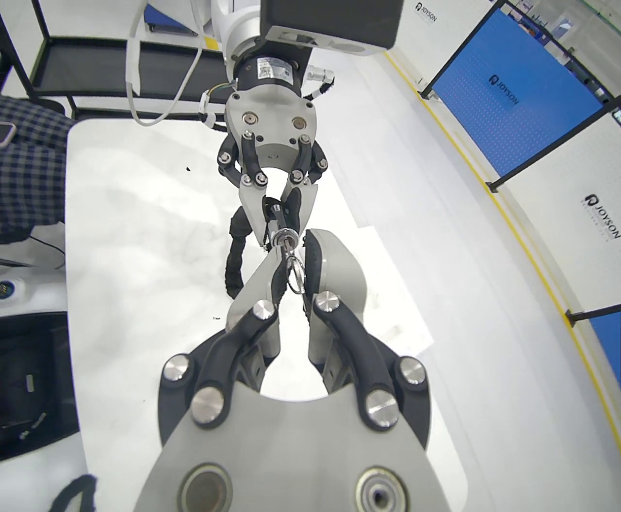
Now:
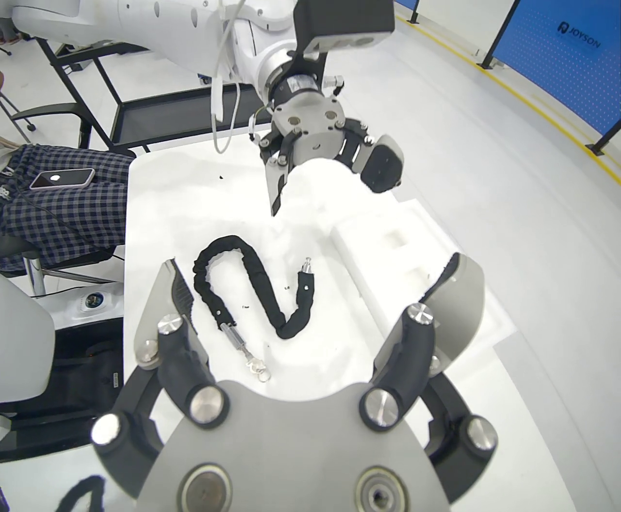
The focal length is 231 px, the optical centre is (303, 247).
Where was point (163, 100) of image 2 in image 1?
[101, 44]
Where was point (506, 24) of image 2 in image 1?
[449, 63]
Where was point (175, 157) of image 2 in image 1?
[131, 133]
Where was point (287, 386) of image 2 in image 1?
hidden
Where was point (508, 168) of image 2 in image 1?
[427, 191]
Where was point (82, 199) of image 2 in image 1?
[1, 164]
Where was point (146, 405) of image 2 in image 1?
on the gripper
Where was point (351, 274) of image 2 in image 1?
hidden
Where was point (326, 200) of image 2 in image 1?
hidden
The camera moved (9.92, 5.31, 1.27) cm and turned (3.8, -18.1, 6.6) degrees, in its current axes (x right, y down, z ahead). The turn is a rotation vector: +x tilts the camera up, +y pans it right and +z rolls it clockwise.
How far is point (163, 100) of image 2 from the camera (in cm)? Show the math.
In image 1: (101, 44)
Lens distortion: too large to triangulate
Estimated depth ≈ 112.6 cm
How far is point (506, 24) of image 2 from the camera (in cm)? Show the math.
In image 1: (449, 63)
Lens distortion: too large to triangulate
Estimated depth ≈ 217.9 cm
